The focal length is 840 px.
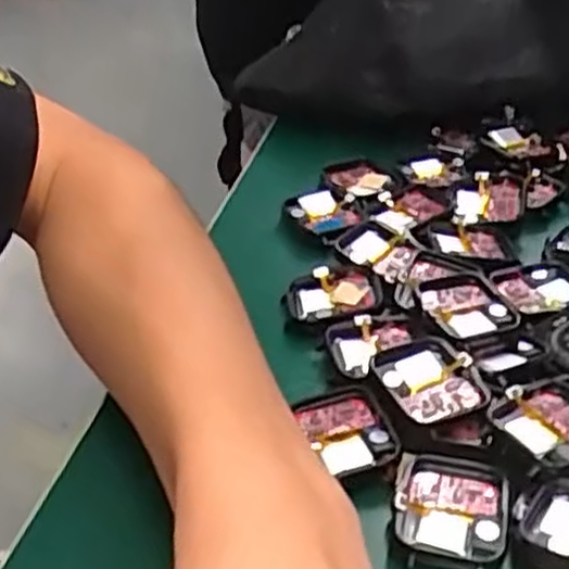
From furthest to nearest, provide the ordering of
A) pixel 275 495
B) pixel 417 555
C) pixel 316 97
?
1. pixel 316 97
2. pixel 417 555
3. pixel 275 495

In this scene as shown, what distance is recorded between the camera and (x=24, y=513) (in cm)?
125.4

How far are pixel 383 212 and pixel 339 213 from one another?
0.024 meters

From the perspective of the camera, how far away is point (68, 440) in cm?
137.1

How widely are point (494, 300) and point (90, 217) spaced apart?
178 mm

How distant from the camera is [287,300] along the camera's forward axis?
0.393 meters

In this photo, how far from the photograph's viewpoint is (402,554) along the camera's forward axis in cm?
27.2

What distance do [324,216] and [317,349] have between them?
10.9cm

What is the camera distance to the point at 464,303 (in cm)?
37.0

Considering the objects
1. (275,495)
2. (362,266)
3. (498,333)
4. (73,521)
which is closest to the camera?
(275,495)

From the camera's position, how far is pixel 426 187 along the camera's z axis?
46.9 cm

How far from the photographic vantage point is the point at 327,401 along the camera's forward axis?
328 millimetres

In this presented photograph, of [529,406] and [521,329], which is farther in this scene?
[521,329]

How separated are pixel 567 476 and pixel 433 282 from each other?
12.2 centimetres

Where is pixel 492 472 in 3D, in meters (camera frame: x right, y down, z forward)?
(0.074, 0.067, 0.295)

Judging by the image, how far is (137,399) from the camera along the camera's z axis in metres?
0.301

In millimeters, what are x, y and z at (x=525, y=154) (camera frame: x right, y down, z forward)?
(140, -76, 488)

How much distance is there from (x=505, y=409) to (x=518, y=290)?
95 millimetres

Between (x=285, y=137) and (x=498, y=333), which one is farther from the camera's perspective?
(x=285, y=137)

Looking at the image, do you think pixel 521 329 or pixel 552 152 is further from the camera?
pixel 552 152

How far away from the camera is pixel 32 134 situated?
0.374 m

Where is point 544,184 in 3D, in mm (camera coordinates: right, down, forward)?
(147, -57, 473)

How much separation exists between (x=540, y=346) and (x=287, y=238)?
0.504 feet
